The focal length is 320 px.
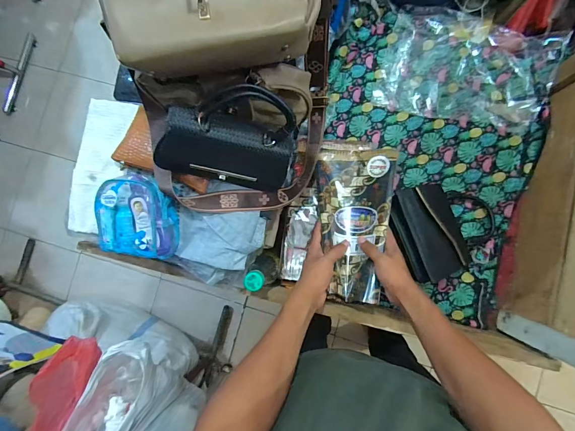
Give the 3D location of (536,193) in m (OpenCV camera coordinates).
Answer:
(0.535, -0.048, 0.682)

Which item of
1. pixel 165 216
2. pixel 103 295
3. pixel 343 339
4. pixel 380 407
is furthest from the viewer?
pixel 103 295

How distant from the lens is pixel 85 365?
0.65 meters

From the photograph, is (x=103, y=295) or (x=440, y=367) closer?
(x=440, y=367)

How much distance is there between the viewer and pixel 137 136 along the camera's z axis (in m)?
0.55

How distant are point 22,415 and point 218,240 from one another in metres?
0.82

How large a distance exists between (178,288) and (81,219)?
92.4 centimetres

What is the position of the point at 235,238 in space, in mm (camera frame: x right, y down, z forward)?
(-85, 38, 518)

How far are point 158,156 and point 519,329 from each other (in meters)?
0.72

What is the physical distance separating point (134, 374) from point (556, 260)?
33.39 inches

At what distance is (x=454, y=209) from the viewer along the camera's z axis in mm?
735

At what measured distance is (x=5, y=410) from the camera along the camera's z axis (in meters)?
0.83

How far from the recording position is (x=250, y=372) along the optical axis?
402 millimetres

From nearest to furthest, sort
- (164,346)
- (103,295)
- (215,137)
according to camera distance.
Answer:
1. (215,137)
2. (164,346)
3. (103,295)

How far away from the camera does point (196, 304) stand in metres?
1.43

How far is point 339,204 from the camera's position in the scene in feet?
2.15

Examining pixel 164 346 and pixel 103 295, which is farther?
pixel 103 295

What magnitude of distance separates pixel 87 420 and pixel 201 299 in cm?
78.3

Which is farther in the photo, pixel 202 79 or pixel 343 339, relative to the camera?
pixel 343 339

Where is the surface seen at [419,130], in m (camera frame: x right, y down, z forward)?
(0.309, -0.201, 0.748)

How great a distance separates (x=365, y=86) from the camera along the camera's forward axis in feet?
2.53

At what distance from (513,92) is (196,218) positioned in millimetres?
755

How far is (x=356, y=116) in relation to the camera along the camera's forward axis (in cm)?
77.2
